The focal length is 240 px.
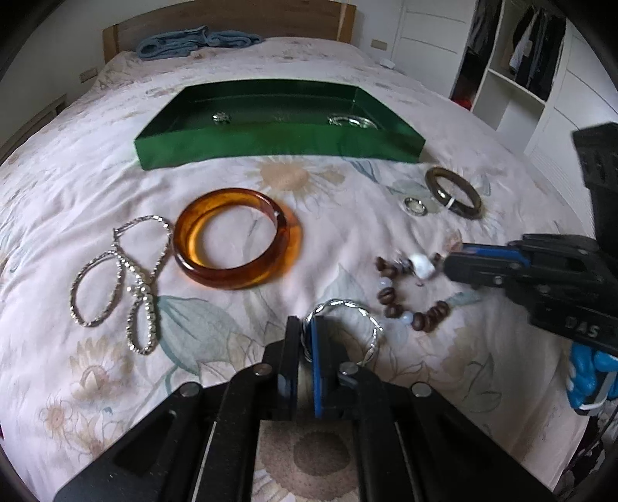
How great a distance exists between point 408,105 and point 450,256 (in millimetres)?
452

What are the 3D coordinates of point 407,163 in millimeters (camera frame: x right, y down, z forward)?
(113, -107, 231)

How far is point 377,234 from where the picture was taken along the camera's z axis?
157 millimetres

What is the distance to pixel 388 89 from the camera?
1.605ft

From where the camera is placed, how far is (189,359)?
10.2cm

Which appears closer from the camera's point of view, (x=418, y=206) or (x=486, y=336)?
(x=486, y=336)

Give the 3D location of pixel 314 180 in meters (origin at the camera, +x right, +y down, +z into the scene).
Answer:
(0.007, -0.064, 0.183)

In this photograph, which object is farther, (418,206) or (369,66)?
(369,66)

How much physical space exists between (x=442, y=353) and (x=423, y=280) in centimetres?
4.9

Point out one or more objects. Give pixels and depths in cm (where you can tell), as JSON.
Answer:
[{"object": "floral bedspread", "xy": [348, 216], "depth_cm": 16.4}, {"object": "small ring", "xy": [415, 204]}, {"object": "amber bangle", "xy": [236, 237]}, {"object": "twisted silver bangle", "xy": [344, 328]}, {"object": "green tray", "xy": [278, 145], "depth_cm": 19.8}]

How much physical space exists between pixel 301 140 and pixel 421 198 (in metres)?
0.123

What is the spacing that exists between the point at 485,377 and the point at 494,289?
7.3cm

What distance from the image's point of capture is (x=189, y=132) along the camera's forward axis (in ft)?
0.548

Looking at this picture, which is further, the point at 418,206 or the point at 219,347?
the point at 418,206

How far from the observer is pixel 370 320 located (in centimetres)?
12.2

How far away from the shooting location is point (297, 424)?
0.088m

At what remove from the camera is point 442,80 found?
1147 mm

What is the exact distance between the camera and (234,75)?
1.458ft
